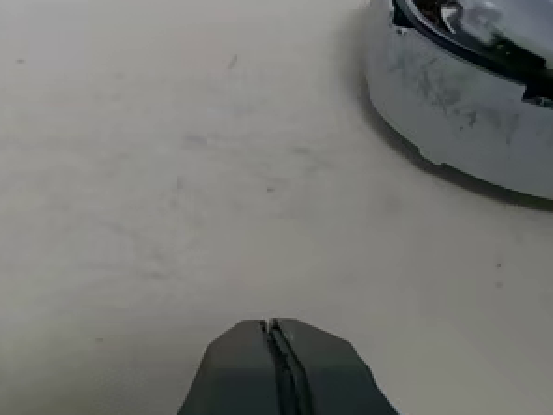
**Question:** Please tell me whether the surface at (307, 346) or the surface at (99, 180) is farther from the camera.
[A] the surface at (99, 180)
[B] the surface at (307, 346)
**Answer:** A

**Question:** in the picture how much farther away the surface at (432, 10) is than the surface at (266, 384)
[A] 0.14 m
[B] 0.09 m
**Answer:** B

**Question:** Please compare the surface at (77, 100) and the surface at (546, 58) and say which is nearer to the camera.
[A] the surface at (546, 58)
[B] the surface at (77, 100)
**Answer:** A

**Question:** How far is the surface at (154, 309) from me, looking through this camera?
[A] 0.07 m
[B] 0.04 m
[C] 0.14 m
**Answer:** C

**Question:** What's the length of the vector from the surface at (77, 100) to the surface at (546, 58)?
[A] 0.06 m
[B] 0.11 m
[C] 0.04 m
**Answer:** B

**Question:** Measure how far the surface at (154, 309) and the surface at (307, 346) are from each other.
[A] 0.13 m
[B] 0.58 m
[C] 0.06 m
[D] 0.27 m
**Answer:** C

